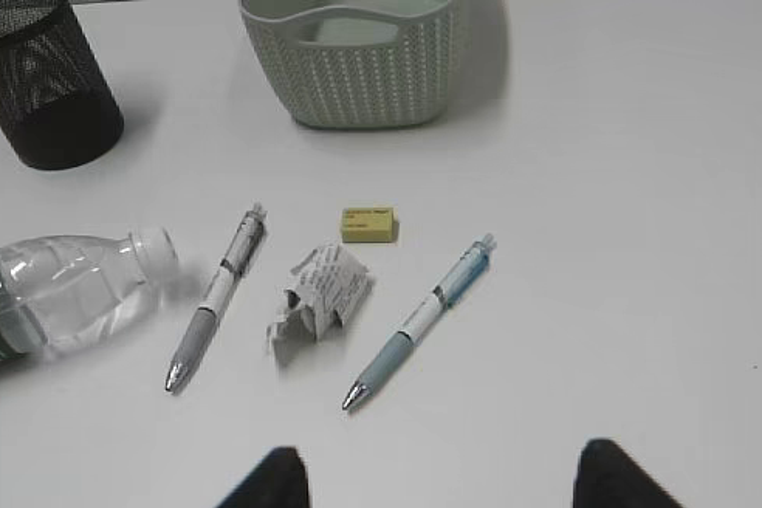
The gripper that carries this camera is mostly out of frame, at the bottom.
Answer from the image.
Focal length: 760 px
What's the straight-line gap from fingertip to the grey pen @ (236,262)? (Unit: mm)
approx 368 mm

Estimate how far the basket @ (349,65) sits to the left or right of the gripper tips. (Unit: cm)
For the basket @ (349,65): 5.2 cm to the left.

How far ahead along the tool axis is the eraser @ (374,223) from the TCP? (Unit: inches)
Estimated 14.1 in.

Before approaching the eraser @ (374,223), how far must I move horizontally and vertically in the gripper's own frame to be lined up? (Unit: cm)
To line the gripper up with the eraser @ (374,223) in its own frame, it should move 3.6 cm to the left and 5.4 cm down.

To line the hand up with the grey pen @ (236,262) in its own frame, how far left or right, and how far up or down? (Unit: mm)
The in-plane displacement from the gripper axis to the grey pen @ (236,262) amounts to 118 mm to the left and 72 mm down.

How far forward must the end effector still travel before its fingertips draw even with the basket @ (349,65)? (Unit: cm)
Roughly 41.9 cm ahead of the tips.

